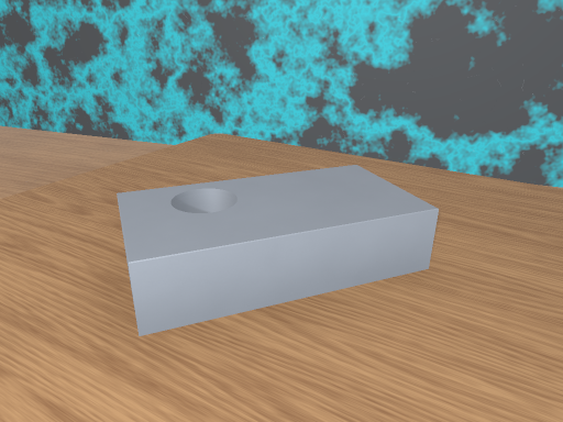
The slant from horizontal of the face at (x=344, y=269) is 90°.
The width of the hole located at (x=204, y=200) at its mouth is 4.0 cm.
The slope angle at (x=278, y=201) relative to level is 0°.
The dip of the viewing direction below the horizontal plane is 24°.
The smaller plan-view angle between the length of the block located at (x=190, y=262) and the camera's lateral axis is 22°.
